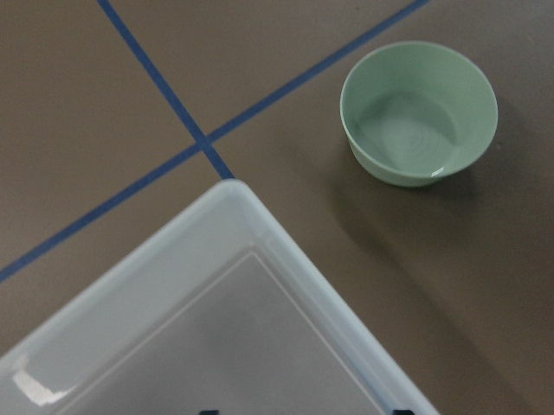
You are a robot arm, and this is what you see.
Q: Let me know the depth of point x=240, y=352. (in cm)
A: 29.8 cm
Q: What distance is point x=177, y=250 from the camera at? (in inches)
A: 12.5 in
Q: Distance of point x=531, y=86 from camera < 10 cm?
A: no
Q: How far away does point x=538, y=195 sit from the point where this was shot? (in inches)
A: 12.7 in
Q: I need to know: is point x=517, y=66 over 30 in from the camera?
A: no
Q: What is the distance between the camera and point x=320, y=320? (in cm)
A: 30.1 cm
